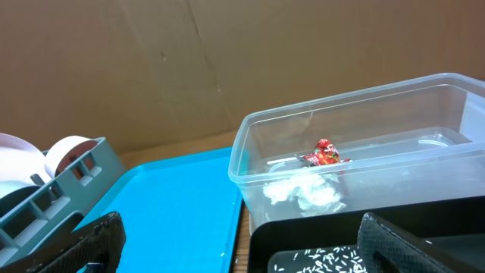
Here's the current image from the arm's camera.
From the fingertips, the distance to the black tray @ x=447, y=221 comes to 263 millimetres.
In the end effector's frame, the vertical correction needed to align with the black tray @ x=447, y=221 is 110 millimetres down.
